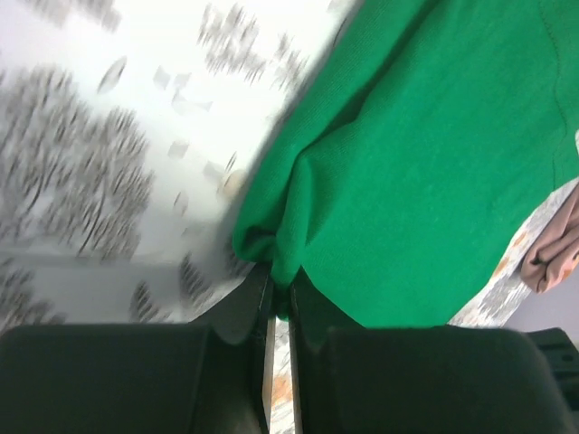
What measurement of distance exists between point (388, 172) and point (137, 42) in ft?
0.360

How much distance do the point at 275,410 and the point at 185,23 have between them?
0.238 m

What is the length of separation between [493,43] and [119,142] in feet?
0.512

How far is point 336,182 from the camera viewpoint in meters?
0.132

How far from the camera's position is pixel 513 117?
19.4cm

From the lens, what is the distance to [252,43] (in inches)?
3.82

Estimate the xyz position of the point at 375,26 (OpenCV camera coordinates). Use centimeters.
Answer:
(2.9, -6.1, 11.0)

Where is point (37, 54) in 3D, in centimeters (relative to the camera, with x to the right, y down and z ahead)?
(-5.0, -3.4, 7.2)

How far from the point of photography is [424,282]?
0.789 feet

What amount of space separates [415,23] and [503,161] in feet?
0.445

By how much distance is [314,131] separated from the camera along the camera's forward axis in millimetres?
119

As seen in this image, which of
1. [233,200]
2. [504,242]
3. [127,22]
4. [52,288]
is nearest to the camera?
[127,22]

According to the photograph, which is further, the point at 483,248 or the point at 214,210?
the point at 483,248

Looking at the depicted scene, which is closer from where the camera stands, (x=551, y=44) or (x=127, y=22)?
(x=127, y=22)

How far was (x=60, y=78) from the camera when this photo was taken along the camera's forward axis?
7.6cm

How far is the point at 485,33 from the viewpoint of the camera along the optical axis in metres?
0.144

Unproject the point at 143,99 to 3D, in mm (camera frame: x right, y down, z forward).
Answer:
(-35, -30, 88)

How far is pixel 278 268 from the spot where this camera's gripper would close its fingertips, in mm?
19

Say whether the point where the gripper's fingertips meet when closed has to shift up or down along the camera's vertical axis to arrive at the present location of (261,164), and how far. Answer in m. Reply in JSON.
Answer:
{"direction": "up", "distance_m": 0.037}

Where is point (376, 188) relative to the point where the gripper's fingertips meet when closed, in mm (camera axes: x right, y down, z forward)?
(42, -32, 5)

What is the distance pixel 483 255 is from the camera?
279 mm

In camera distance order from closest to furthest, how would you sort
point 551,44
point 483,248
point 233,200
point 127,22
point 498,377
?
point 498,377, point 127,22, point 233,200, point 551,44, point 483,248

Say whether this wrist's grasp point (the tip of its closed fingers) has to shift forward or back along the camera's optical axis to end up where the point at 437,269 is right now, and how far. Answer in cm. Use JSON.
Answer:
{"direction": "forward", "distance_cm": 9.2}

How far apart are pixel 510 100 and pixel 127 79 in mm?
187

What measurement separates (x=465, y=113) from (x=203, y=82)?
0.129 m

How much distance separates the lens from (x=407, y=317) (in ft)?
0.843

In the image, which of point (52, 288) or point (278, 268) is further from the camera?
point (278, 268)
